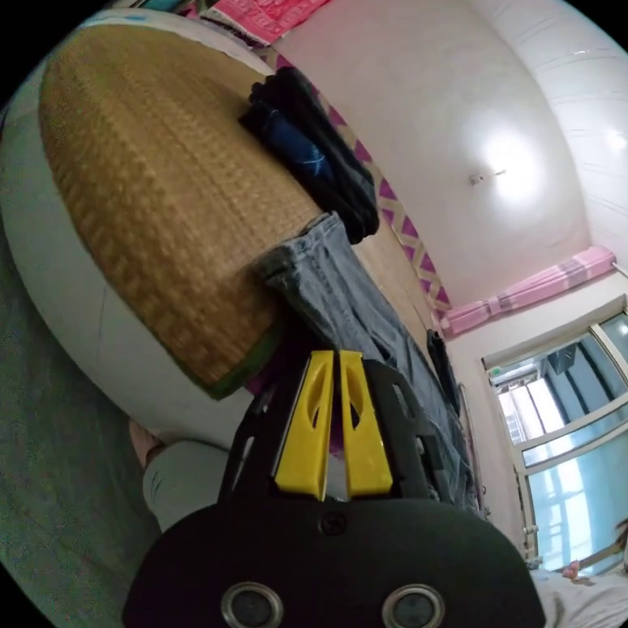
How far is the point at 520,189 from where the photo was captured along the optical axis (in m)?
1.25

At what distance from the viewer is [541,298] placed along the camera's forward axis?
1359 mm

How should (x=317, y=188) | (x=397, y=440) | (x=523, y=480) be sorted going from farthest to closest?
(x=523, y=480) → (x=317, y=188) → (x=397, y=440)

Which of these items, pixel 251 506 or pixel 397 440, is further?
pixel 397 440

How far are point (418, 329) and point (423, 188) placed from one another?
1383 mm

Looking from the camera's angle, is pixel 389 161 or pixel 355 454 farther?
pixel 389 161

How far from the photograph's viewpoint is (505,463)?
803 millimetres

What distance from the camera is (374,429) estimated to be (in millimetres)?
71

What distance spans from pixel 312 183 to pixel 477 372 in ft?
5.64

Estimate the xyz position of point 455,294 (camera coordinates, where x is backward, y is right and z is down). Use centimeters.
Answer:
(-192.2, 133.6, -22.8)

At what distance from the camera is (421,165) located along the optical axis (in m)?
1.48

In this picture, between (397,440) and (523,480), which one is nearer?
(397,440)

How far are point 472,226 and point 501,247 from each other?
1.151ft

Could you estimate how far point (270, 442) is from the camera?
2.67 inches

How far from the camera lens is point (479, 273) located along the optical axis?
175.2cm

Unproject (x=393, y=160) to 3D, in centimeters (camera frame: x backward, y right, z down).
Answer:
(-151.7, 57.5, -122.5)

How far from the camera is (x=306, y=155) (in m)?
0.33

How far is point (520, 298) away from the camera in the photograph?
145.5 centimetres

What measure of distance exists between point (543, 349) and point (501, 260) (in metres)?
0.88

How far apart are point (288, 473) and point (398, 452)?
3.6 cm

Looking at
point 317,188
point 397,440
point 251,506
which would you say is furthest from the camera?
point 317,188

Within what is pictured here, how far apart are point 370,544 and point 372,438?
0.04 m

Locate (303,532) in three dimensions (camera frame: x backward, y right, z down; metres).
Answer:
(-0.037, -0.004, 0.050)
